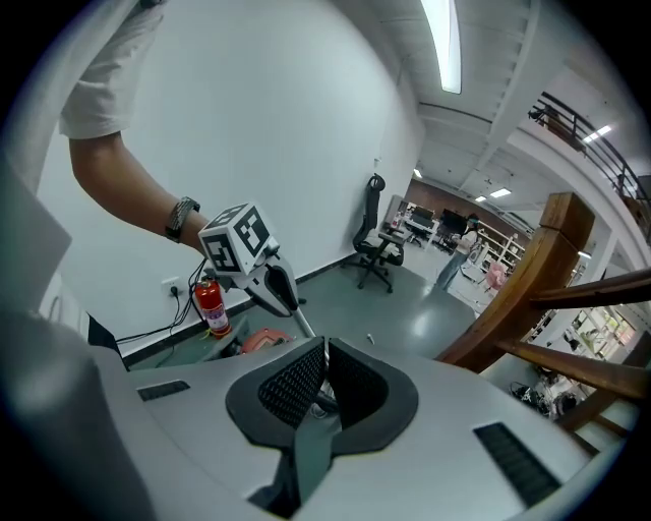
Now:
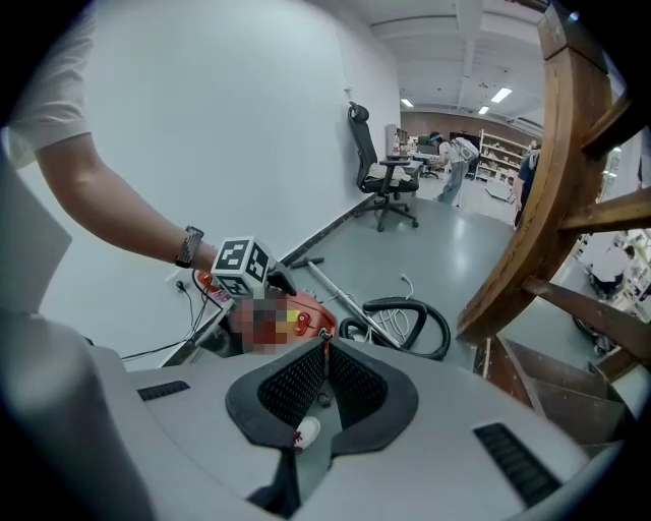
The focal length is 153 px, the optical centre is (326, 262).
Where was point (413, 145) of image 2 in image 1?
[409, 211]
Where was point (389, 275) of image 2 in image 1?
[357, 331]
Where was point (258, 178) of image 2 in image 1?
[279, 218]
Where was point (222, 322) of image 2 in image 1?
[222, 349]
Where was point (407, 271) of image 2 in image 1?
[373, 332]
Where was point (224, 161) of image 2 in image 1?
[257, 194]
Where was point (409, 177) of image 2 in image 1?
[397, 252]
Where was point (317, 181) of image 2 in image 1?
[323, 232]
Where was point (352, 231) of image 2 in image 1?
[335, 280]
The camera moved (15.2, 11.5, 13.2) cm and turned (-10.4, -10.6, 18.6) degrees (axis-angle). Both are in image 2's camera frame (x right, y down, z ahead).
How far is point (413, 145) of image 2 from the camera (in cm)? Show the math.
In image 1: (409, 211)
Lens distortion: too large to triangulate
Estimated depth ≈ 345.2 cm
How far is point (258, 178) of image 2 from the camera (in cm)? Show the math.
In image 1: (279, 218)
Lens distortion: too large to triangulate
Estimated depth ≈ 74.9 cm
